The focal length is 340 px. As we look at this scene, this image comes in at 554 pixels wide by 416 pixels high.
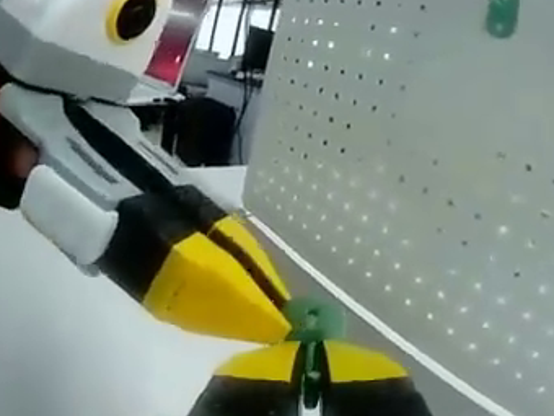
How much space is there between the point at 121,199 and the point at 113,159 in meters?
0.05

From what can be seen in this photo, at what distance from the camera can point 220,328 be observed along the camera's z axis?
0.11 metres

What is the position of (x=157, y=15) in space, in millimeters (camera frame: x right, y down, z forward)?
(-54, -82, 127)

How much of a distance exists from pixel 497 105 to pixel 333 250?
22.7 centimetres

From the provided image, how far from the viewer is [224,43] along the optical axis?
4.81 m

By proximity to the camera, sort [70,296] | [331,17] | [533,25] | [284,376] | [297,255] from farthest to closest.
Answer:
[297,255], [331,17], [70,296], [533,25], [284,376]

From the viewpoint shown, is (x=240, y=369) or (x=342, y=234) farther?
(x=342, y=234)

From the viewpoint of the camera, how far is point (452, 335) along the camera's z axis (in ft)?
0.86

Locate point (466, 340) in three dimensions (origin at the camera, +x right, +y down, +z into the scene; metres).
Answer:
(0.161, 0.119, 0.252)

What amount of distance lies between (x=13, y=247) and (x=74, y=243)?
0.33 meters

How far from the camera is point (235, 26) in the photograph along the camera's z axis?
4.73 metres

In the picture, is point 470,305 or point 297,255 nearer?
point 470,305

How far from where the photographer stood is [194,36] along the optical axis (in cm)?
63.8

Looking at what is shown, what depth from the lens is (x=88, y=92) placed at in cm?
12.6

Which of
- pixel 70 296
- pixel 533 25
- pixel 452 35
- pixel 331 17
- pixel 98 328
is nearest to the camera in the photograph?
pixel 533 25

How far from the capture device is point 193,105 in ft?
8.94

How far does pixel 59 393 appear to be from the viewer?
0.622 ft

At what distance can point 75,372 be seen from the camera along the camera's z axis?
21.2cm

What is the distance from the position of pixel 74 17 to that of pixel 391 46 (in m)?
0.27

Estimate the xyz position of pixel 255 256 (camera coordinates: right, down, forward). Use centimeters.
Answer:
(-0.9, 1.9, 13.3)

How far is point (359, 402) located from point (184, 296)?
59mm

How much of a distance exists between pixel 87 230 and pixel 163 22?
0.335 feet

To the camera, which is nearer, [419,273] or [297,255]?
[419,273]
